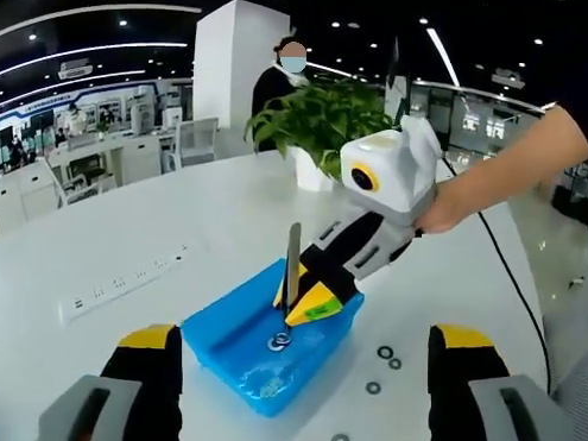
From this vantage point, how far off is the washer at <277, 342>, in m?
0.257m
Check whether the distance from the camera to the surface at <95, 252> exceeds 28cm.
Yes
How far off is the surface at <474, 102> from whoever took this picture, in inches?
161.8in
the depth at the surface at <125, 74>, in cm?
410.0cm
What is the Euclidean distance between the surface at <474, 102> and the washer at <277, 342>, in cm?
624.9cm
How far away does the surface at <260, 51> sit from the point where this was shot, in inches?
110.5in
